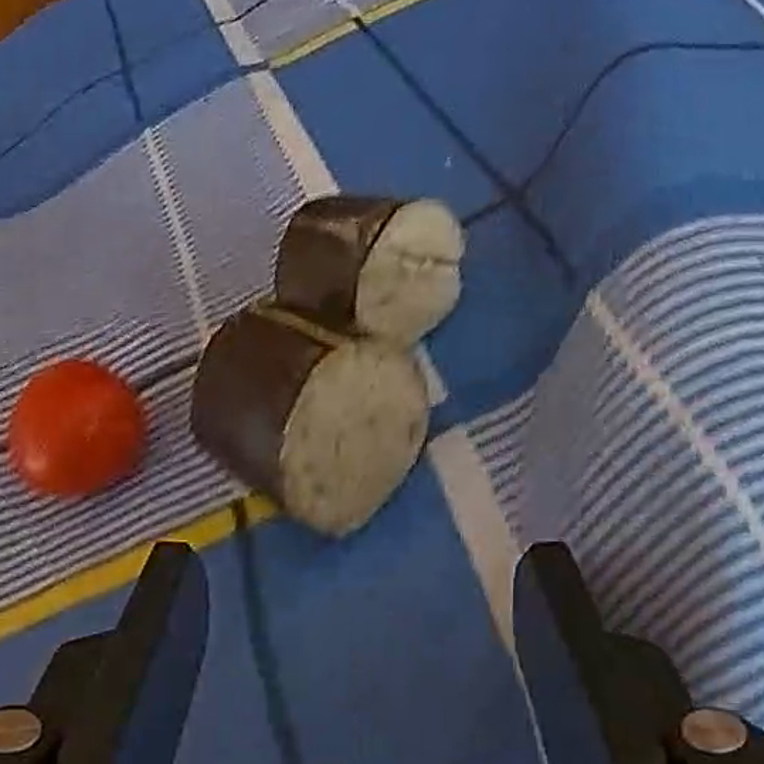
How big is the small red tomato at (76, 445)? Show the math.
True span: about 3.0 cm
Edge pixels: (76, 359), (76, 499)
Span in pixels = 499 - 359 = 140 px
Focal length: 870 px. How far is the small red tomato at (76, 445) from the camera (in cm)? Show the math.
Distance = focal length * true span / span in pixels = 870 * 3.0 / 140 = 18.6 cm
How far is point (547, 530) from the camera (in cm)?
13.4
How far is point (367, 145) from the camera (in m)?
0.23
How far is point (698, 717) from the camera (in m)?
0.08
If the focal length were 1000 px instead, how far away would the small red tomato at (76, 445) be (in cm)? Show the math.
Distance = focal length * true span / span in pixels = 1000 * 3.0 / 140 = 21.4 cm
